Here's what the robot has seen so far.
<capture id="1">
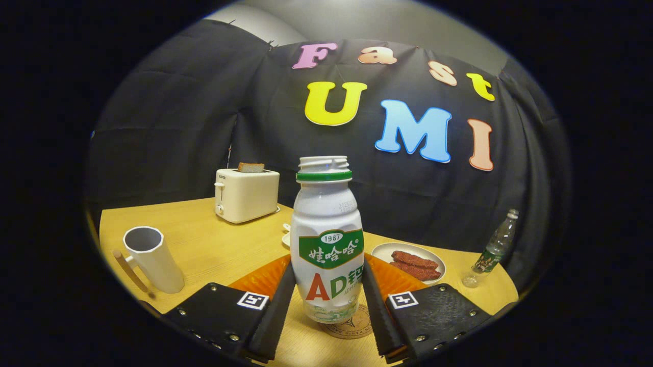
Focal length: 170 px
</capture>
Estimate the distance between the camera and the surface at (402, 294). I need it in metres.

Estimated at 0.067 m.

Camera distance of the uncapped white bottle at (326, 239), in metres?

0.098 m, roughly.

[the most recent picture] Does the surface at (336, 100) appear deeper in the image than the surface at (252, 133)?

No

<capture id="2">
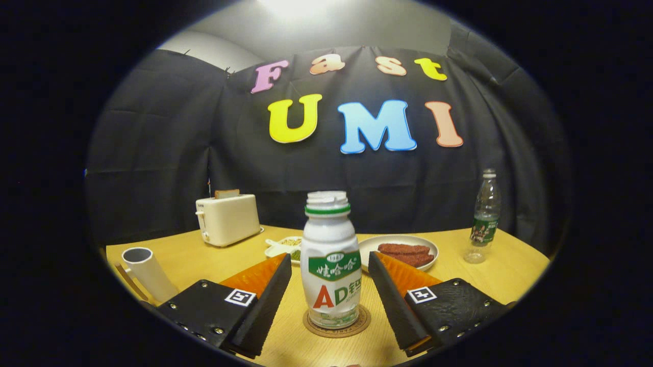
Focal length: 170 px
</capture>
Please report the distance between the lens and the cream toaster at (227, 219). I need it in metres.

Looks like 0.455 m.

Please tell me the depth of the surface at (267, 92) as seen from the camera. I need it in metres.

The surface at (267, 92) sits about 0.925 m away.

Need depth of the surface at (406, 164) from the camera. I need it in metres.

0.674 m.

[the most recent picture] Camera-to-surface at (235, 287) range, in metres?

The camera is 0.077 m from the surface at (235, 287).

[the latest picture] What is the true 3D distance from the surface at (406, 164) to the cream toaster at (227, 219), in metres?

They're about 0.738 m apart.

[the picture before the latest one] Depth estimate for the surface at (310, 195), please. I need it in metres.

Roughly 0.104 m.

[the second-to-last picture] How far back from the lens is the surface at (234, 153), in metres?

Somewhere near 1.059 m.

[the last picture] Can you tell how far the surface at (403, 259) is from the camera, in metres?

Depth: 0.300 m.

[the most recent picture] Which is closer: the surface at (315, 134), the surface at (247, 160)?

Closer: the surface at (315, 134)

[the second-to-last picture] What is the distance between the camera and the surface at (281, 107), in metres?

I'd say 0.911 m.

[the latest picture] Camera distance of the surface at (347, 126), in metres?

0.750 m from the camera.

